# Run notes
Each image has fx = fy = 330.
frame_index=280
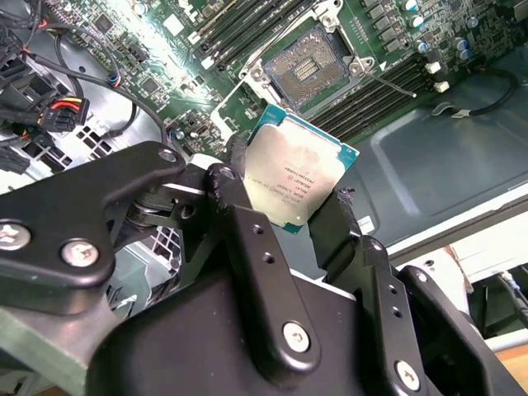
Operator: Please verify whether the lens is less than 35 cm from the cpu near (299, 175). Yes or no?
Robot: Yes
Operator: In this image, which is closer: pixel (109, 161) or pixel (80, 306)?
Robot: Pixel (80, 306)
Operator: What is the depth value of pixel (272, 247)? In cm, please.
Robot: About 8.3 cm
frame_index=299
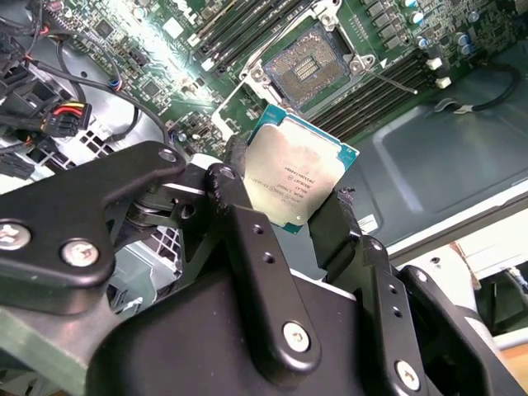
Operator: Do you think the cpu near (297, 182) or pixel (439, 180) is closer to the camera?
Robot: The cpu near (297, 182)
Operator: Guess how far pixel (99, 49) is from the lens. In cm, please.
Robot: About 27.9 cm
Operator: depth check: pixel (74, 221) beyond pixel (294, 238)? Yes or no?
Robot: No
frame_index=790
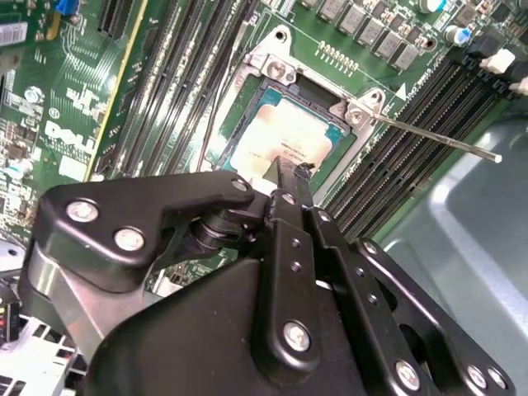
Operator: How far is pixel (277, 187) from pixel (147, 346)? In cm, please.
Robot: About 9.6 cm
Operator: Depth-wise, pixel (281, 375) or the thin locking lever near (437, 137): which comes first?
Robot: Pixel (281, 375)
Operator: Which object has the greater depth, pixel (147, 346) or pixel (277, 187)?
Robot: Pixel (277, 187)
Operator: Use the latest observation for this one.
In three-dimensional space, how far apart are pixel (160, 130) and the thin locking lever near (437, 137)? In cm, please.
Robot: About 12.8 cm
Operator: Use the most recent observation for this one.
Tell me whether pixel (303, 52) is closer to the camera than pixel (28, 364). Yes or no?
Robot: Yes
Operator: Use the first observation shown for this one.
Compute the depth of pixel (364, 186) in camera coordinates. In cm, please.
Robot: About 27.8 cm
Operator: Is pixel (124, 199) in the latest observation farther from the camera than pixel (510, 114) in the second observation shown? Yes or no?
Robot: No
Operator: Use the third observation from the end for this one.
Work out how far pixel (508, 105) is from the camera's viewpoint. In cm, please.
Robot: About 24.0 cm
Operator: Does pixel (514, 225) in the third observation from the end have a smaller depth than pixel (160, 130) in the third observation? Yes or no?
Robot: No
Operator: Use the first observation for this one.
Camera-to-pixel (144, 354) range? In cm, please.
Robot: About 5.4 cm
